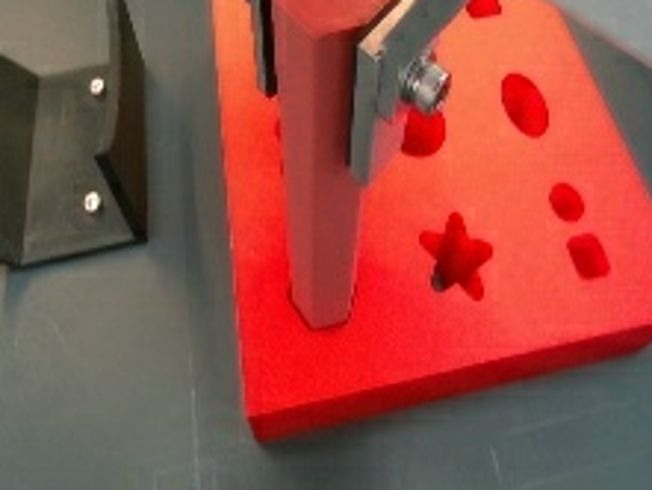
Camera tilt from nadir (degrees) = 26 degrees
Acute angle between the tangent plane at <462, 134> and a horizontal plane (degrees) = 1 degree
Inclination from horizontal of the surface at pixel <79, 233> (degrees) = 1 degree
